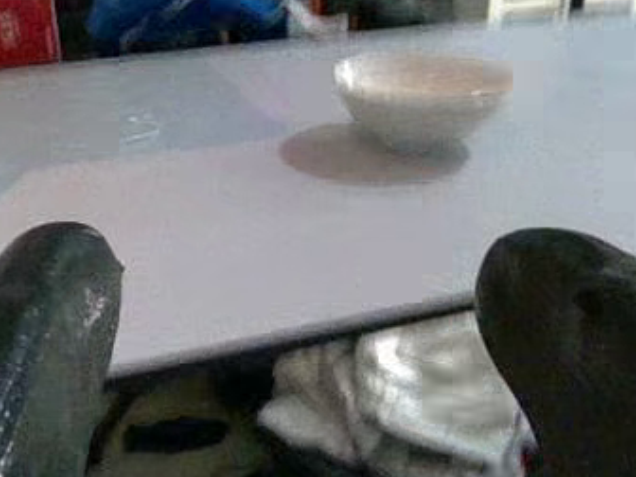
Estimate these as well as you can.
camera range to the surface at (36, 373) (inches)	2.6
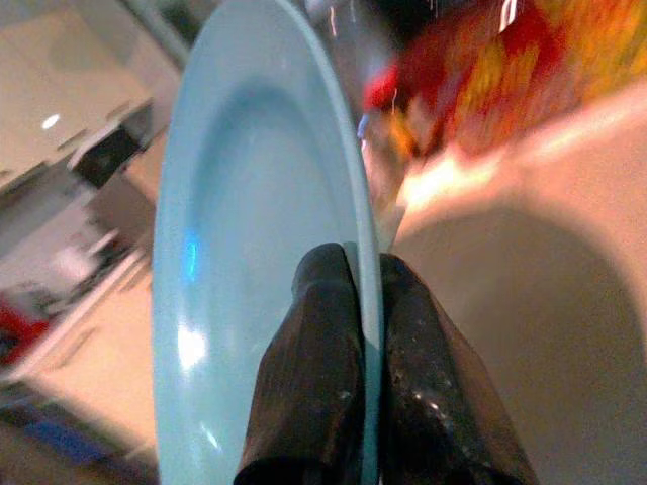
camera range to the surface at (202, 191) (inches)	8.1
